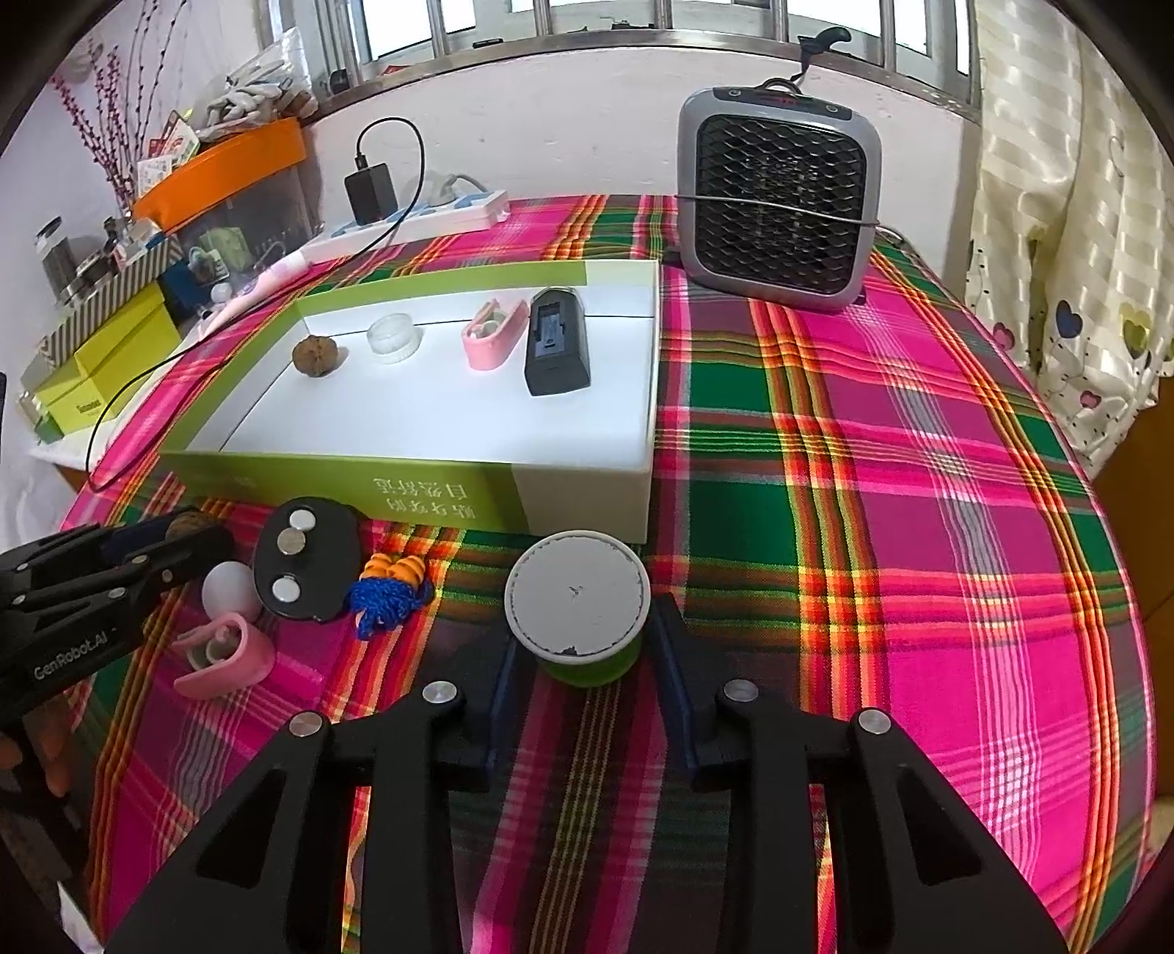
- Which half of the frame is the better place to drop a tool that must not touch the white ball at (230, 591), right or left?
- right
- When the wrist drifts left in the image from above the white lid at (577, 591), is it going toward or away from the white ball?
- toward
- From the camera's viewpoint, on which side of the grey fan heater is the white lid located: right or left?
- left
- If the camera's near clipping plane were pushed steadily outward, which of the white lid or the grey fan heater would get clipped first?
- the white lid
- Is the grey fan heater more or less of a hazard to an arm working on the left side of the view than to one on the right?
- less
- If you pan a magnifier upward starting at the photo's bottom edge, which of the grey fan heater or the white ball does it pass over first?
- the white ball
